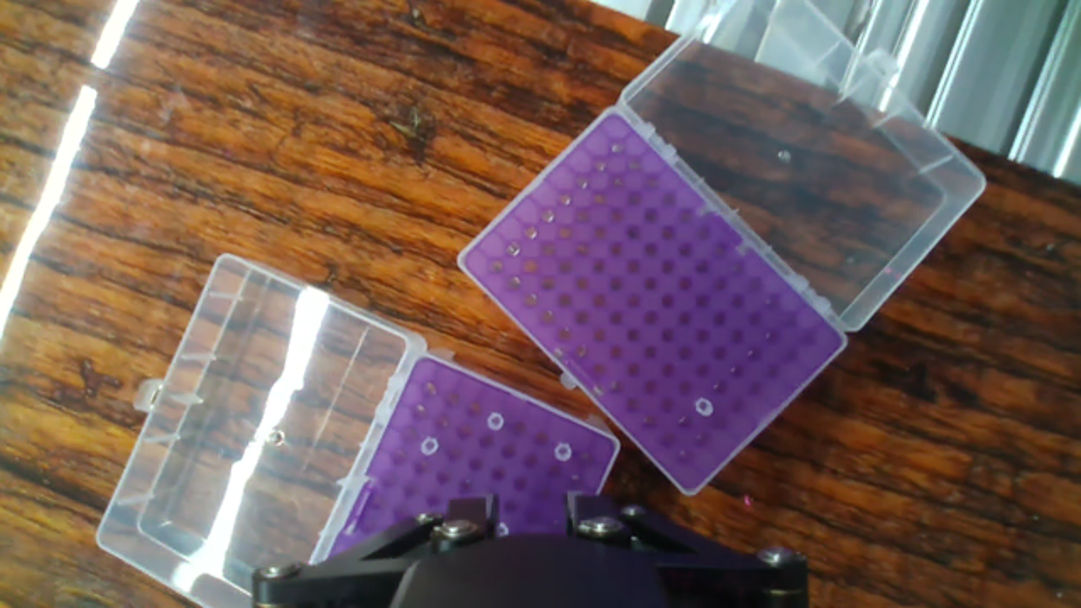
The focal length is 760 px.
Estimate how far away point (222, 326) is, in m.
0.317
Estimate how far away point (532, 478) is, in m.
0.275
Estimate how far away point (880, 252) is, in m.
0.320
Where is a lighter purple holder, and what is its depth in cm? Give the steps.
Location: (632, 279)
Endpoints: (537, 178), (771, 419)
Span in the image = √((771 − 537)² + (419 − 178)²) = 336 px
True span ≈ 12.2 cm
Distance = focal length × true span / span in the image = 760 × 12.2 / 336 = 27.6 cm
